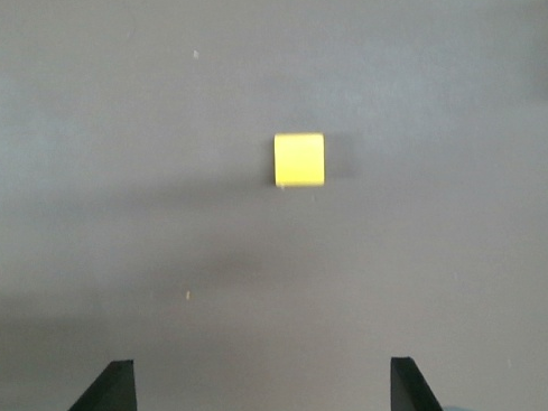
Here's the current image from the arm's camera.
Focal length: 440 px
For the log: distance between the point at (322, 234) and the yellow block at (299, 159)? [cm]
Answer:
About 10 cm
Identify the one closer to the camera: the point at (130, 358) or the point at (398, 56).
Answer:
The point at (398, 56)
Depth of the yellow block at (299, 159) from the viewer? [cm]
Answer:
About 44 cm
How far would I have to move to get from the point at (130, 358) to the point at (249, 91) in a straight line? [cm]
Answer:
About 35 cm
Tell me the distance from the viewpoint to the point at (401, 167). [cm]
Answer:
About 47 cm
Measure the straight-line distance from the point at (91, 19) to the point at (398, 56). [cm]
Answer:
About 33 cm
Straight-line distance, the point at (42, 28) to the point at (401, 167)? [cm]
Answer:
About 42 cm
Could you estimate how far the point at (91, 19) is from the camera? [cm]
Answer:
About 48 cm
